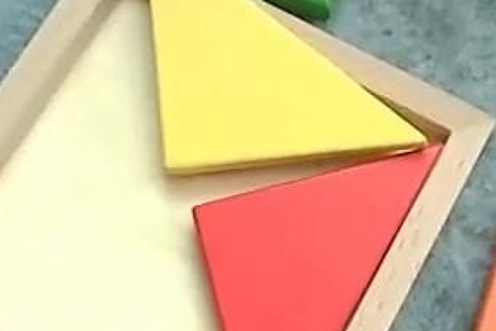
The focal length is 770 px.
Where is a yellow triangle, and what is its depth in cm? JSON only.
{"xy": [248, 95], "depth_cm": 20.2}
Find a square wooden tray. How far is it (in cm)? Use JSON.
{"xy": [42, 266], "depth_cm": 19.9}
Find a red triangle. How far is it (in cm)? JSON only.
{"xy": [295, 250], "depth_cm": 19.5}
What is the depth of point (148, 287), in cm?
19.9
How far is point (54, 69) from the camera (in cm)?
20.7
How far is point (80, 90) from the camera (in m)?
0.211
